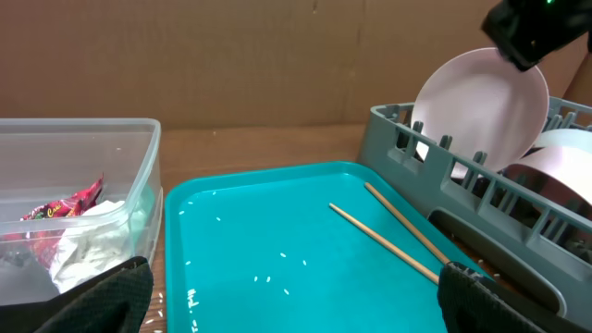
**How far am I from the grey dish rack near <516, 243>, measured at the fingertips, in inches? Reply in plain English.**
About 12.2 inches from the grey dish rack near <516, 243>.

**Which way should the end effector shift to line up with the chopstick near <371, 232>, left or right? Reply in plain English.**
Right.

**How far in front of the tool tip does the chopstick near <371, 232> sit along the gripper's pointing direction, ignoring sideways offset, in inches? Reply in plain English.**
Approx. 8.6 inches.

